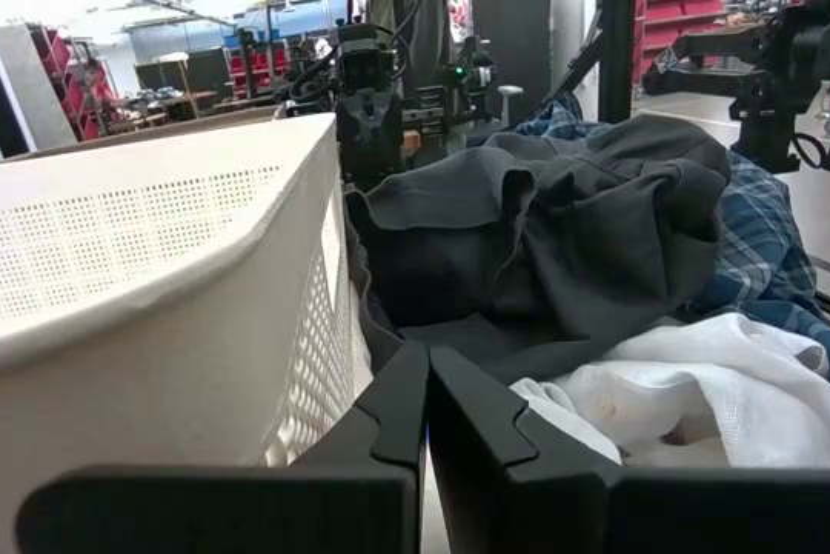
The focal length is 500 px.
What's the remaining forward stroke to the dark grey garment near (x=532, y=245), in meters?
0.230 m
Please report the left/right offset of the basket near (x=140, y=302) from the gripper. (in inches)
Left by 1.8 in
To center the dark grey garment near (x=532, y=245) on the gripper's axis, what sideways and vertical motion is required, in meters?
Right by 0.090 m and down by 0.037 m
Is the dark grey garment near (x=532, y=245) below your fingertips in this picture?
No
